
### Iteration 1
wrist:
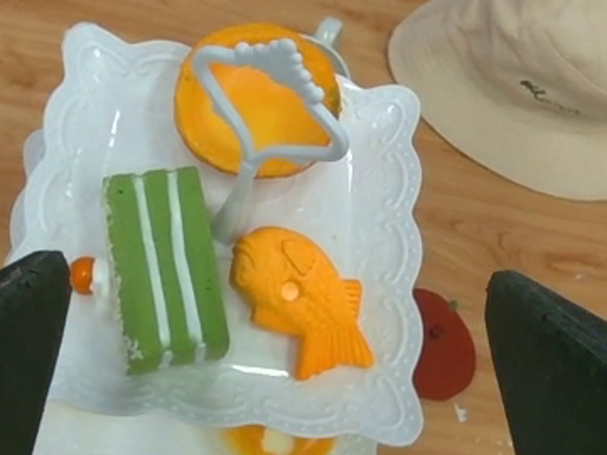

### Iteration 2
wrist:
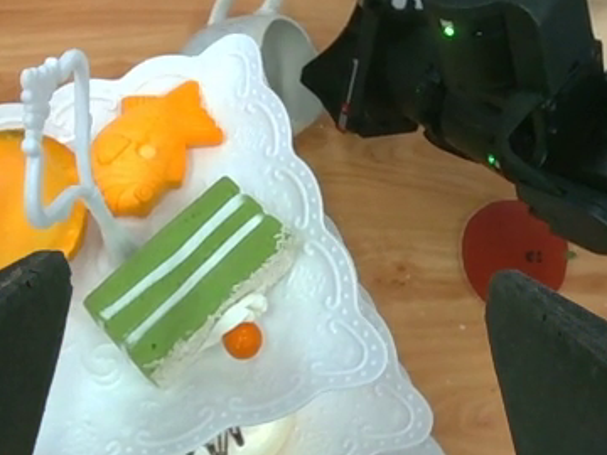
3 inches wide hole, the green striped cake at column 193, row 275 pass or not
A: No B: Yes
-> B: Yes
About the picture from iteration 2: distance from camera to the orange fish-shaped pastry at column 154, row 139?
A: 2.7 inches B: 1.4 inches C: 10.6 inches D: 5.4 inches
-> C: 10.6 inches
